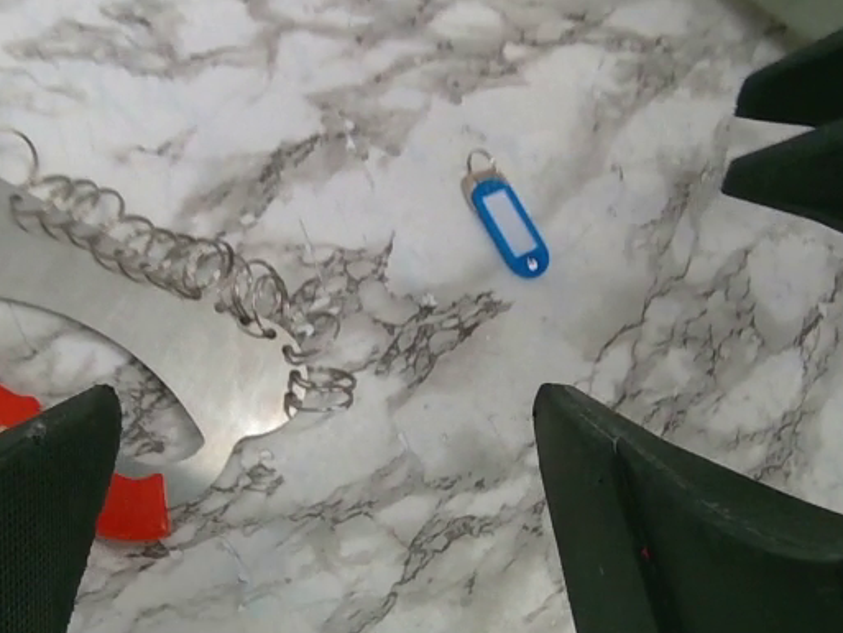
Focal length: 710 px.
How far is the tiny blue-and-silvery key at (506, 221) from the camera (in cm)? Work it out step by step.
Actual size ≈ 6.2 cm
Edges: (468, 158), (539, 275)
Apparent size = √((539 − 468)² + (275 − 158)²) = 137 px
Distance from the camera = focal length × actual size ÷ apparent size = 710 × 6.2 ÷ 137 = 32.1 cm
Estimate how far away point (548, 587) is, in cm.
26.7
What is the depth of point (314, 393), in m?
0.262
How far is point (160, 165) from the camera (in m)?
0.272
